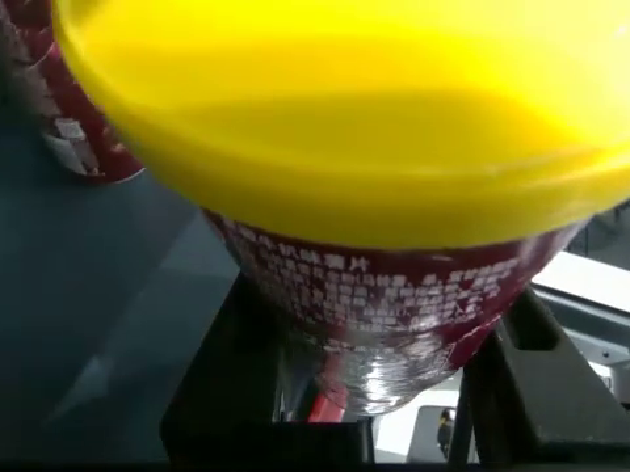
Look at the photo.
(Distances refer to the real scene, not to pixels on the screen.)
point (172, 362) to point (159, 395) straight line - 18 mm
point (508, 443) to point (1, 108) straight line - 389 mm
point (620, 325) to point (185, 230) straight line - 437 mm
nearest pick (point (620, 325), point (172, 362)) - point (172, 362)
point (1, 108) camera distance - 326 mm
